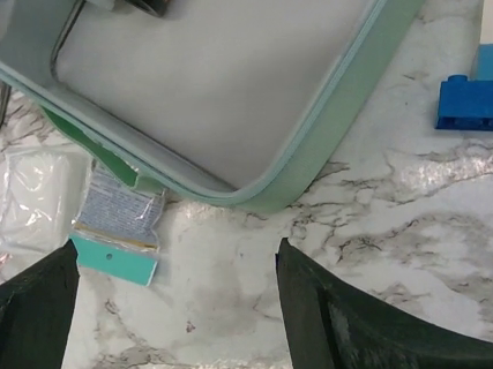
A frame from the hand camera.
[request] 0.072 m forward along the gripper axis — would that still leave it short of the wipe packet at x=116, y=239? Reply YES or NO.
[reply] YES
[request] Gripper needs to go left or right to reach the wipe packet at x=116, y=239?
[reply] left
